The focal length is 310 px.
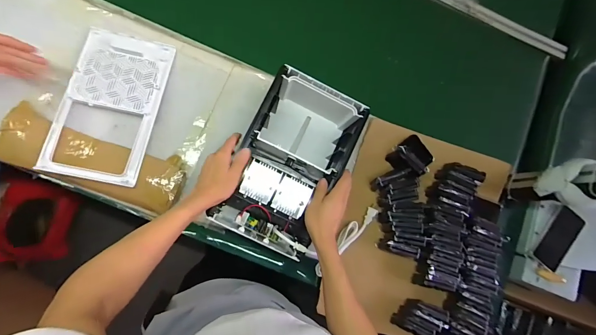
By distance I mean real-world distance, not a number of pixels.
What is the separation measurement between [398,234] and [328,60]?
567mm

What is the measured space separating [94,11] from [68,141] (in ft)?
1.04

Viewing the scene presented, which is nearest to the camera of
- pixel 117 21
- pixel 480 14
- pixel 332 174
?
pixel 332 174

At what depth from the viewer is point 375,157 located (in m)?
0.79

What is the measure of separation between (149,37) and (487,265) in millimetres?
968

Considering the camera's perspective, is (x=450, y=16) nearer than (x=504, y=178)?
No

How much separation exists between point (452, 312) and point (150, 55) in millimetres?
919

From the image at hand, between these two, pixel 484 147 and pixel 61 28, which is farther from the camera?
pixel 484 147

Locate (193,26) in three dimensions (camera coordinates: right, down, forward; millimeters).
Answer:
(-324, -435, 952)

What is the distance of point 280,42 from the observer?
96.5cm

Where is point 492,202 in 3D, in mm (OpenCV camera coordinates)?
(484, 87, 784)

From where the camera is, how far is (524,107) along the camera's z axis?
0.86 m

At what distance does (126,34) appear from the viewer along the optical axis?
0.73 meters

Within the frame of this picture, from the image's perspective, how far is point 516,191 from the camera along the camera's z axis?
81.2cm

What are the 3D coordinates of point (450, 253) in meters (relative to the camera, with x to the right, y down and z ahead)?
(0.352, 0.201, 0.728)

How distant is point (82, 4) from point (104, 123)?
0.30 meters

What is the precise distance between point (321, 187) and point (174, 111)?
0.39 metres

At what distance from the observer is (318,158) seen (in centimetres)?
76.3

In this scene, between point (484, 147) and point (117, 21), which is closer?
point (117, 21)

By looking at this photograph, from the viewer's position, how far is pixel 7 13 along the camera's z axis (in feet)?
2.48

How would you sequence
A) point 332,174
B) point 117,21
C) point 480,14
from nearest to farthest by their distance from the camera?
point 332,174
point 117,21
point 480,14

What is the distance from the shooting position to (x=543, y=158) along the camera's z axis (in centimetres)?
90.3

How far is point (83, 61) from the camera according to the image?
0.70 metres
